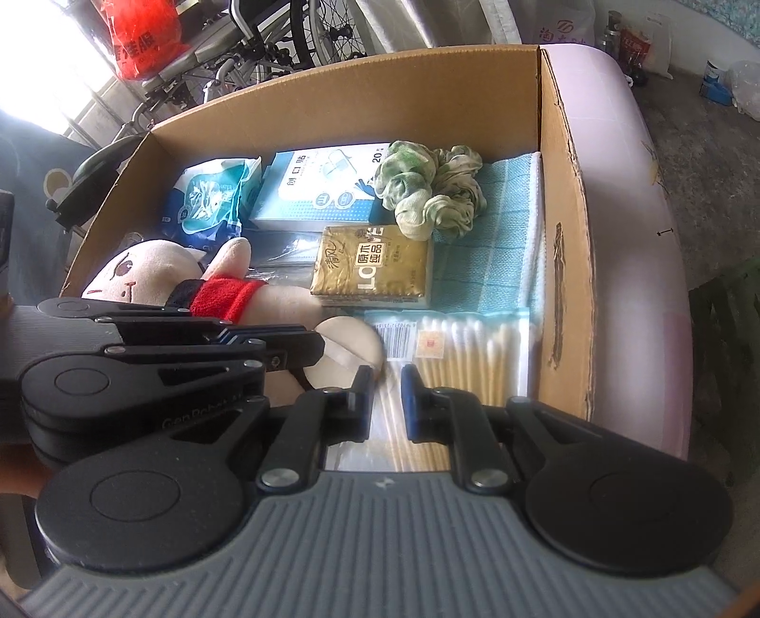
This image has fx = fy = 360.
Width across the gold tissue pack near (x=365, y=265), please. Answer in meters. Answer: approximately 0.048 meters
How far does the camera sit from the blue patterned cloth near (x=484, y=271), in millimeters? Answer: approximately 209 millimeters
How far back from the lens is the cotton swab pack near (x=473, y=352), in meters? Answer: approximately 0.194 meters
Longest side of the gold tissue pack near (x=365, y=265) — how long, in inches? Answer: approximately 2.7 inches
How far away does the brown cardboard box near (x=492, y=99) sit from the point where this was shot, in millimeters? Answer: approximately 194 millimeters
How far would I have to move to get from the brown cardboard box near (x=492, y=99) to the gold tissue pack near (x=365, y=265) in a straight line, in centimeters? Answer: approximately 13.4 centimeters
